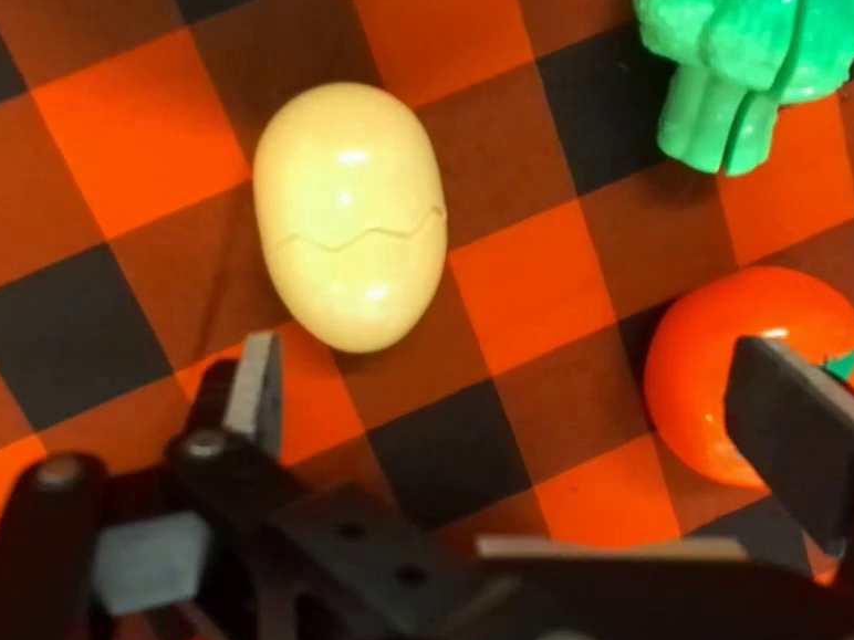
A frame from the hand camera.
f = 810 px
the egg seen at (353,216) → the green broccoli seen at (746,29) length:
9.2 cm
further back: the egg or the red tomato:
The red tomato
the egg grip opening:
4.2 cm
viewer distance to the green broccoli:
17.1 cm
